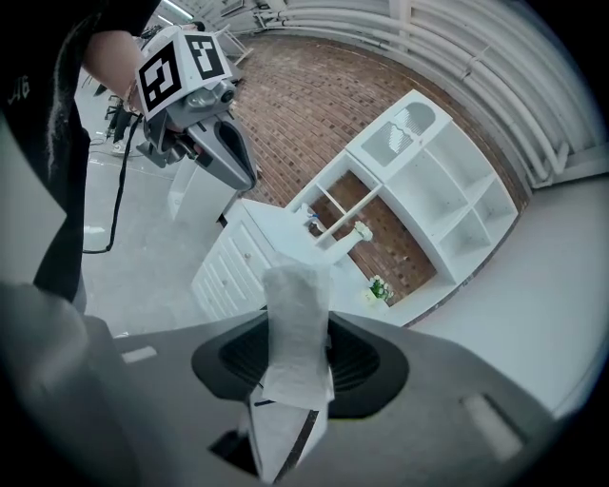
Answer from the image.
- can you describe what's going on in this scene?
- a gripper in the foreground is holding a whitish, soft-looking item in front of a white cabinet with shelves, set against a brick wall. another gripper with black and white markers on it is at the upper left, next to a person in dark clothes. there are some flowers on the cabinet and white pipes along the ceiling.
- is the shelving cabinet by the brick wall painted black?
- no, it's white.
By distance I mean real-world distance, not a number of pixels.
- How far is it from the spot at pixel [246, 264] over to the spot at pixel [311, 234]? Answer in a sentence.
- I get 45.5 cm.
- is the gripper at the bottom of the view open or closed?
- it's closed around a whitish, soft-looking item.
